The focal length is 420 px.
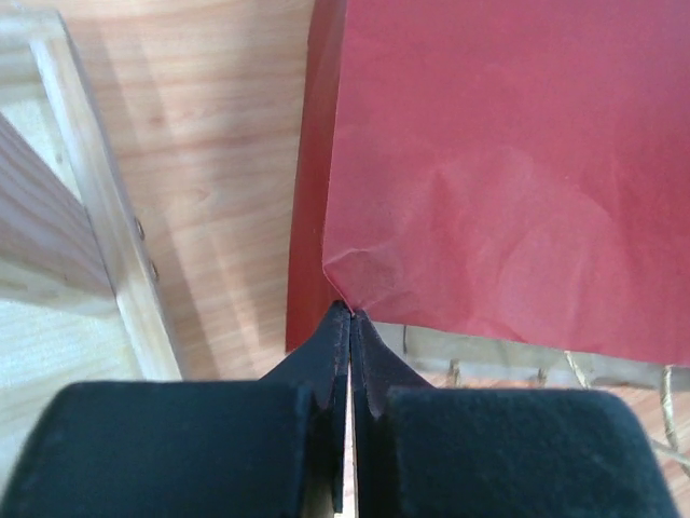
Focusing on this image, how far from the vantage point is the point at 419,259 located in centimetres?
16.4

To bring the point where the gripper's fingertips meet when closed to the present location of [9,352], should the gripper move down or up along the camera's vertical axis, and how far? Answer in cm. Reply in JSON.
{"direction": "down", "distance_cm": 2.6}

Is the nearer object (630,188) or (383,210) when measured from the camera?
(383,210)

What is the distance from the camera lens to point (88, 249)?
0.164 m

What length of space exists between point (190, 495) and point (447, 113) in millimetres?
175

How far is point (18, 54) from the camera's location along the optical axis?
0.635 ft

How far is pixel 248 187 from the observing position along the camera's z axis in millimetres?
265

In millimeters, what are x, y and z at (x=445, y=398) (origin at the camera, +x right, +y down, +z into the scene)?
(8, 11, 34)

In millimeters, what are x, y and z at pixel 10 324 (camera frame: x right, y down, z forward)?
(-172, 31, 209)

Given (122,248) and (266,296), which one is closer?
(122,248)

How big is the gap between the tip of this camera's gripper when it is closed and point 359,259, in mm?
21

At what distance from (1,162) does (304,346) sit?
0.268 feet

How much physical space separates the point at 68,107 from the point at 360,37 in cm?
13.7

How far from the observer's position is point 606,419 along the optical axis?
3.3cm

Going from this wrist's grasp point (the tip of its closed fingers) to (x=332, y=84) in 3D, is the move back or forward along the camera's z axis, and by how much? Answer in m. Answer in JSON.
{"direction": "forward", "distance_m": 0.024}

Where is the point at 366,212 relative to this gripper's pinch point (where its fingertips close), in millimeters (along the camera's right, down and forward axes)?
(6, -38, 9)

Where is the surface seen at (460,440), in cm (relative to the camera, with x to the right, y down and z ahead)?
(0.8, 1.3, 3.2)

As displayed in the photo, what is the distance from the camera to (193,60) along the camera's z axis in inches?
10.51

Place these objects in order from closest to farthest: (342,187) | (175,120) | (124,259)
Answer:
(342,187) < (124,259) < (175,120)

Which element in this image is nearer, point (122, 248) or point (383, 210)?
point (383, 210)

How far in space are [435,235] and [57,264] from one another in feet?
0.412

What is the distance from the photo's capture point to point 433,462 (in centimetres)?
3.1

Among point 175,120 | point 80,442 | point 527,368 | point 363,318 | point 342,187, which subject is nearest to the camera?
point 80,442

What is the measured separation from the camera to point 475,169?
176 millimetres

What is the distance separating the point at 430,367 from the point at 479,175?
14.8cm

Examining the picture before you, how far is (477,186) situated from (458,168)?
1.1 cm

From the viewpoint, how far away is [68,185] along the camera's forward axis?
0.663ft
